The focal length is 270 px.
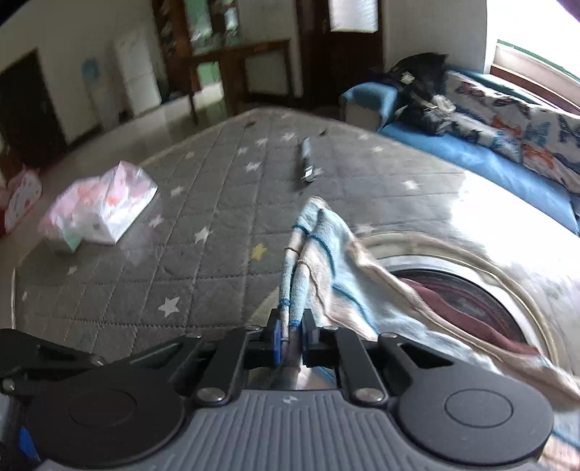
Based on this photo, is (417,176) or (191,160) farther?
(191,160)

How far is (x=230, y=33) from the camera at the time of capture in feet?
7.09

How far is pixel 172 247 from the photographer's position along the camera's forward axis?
0.988ft

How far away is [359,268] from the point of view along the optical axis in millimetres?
227

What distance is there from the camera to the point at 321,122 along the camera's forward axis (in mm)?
516

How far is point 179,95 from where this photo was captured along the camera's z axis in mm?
3827

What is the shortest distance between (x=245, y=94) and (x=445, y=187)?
10.309 ft

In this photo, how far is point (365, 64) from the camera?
1825 mm

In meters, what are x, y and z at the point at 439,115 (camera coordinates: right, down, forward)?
(0.774, -0.703, 1.108)

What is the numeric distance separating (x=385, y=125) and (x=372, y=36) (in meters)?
1.24

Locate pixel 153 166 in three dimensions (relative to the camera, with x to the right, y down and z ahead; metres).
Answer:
(-0.269, -0.168, 0.464)

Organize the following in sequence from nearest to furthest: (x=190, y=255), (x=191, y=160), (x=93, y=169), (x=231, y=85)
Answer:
(x=190, y=255)
(x=191, y=160)
(x=93, y=169)
(x=231, y=85)

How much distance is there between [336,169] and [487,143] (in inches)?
51.59

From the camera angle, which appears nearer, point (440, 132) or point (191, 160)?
point (191, 160)

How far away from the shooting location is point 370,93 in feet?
3.72

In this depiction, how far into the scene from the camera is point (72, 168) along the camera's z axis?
8.285 ft

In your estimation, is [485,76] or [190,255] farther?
[485,76]

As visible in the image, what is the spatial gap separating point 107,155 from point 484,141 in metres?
3.53

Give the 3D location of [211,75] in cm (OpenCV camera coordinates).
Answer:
(-140.3, -312.9, 390.9)

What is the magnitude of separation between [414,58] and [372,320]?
1.90 metres

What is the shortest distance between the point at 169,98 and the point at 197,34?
1.32m

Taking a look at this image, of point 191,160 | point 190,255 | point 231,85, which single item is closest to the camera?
point 190,255

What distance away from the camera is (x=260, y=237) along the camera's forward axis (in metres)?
0.30
